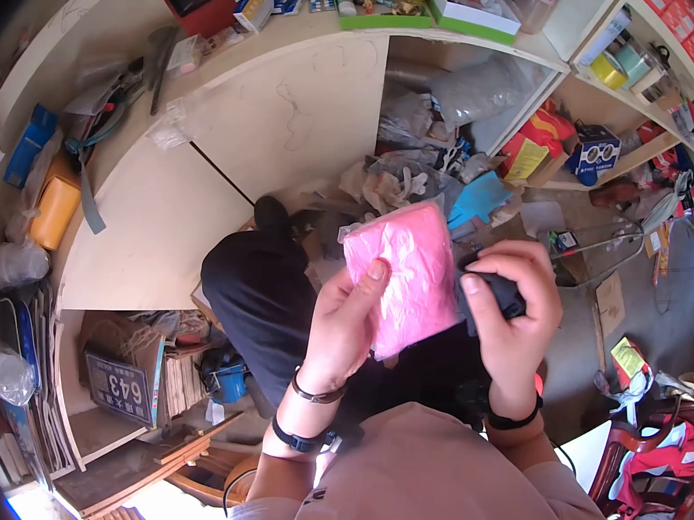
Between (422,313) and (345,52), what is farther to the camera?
(345,52)

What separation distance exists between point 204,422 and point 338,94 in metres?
1.425

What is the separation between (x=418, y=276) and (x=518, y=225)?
1202 millimetres

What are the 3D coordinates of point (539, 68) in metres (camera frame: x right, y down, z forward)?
(0.461, -0.473, 0.431)

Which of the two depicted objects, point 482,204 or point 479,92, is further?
point 482,204

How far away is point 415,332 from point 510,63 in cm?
78.6

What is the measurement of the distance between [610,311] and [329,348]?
1.792 meters

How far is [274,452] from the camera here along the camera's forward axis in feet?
0.984

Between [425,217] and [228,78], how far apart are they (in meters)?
0.393

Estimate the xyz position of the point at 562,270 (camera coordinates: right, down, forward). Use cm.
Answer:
(106.5, 5.1, 107.8)

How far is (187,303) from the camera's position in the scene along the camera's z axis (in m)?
0.817

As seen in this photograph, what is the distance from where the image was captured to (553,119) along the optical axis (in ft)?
2.080

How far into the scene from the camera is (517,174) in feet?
3.327

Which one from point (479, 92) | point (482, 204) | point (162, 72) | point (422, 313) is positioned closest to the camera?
point (422, 313)

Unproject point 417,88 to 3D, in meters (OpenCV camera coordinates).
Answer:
(0.213, -0.533, 0.721)

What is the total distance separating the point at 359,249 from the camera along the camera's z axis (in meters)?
0.218

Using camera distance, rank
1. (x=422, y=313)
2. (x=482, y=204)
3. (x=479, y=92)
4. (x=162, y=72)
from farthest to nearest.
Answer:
(x=482, y=204), (x=479, y=92), (x=162, y=72), (x=422, y=313)

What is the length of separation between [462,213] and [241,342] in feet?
2.373

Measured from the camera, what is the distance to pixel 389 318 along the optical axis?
239 millimetres

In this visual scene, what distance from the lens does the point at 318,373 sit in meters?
0.233

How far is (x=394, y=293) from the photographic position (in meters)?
0.229

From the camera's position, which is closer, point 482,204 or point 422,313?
point 422,313

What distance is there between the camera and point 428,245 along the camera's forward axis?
0.214m
